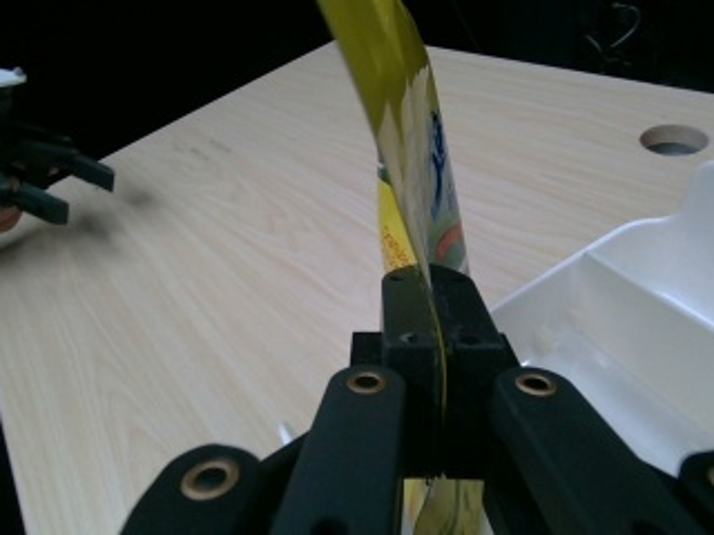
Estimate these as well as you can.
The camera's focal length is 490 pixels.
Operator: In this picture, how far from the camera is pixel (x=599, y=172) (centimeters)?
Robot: 37.9
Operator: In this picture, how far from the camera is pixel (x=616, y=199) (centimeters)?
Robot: 35.3
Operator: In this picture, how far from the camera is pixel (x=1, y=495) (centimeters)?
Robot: 40.8
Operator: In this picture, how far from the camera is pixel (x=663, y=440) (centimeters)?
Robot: 22.4
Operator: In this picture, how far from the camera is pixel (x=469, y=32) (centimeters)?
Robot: 152.2
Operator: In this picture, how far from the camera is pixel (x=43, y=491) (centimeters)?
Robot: 29.3
